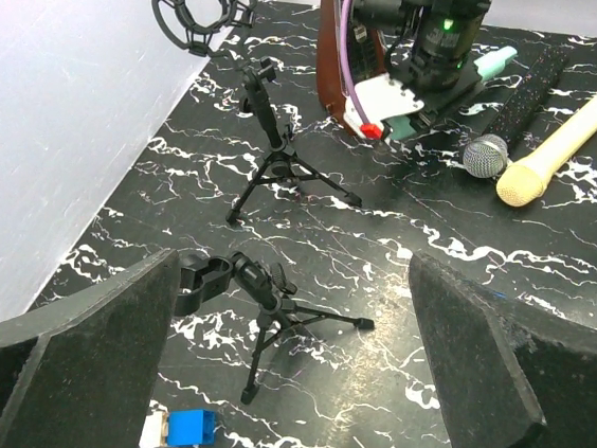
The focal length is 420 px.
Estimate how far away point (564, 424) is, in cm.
6.6
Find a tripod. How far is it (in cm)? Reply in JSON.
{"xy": [282, 157], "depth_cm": 51.4}
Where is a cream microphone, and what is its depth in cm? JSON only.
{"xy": [524, 181], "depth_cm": 47.1}
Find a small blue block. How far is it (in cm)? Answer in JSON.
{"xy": [191, 427], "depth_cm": 42.3}
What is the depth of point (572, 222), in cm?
47.9
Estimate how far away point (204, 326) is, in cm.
50.8
